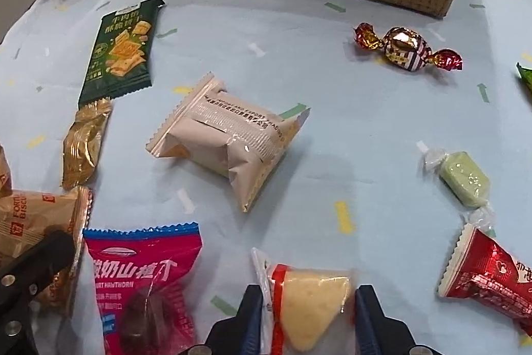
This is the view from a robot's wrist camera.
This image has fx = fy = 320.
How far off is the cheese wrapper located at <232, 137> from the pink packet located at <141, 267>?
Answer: Close to 0.061 meters.
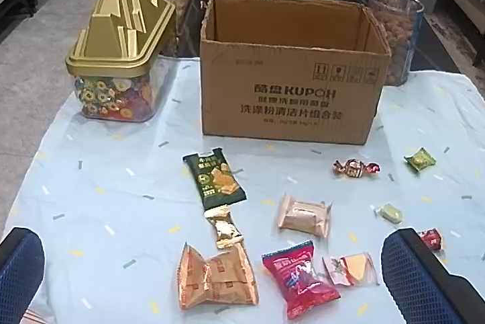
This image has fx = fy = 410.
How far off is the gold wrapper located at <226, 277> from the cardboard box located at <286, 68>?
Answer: Close to 0.250 meters.
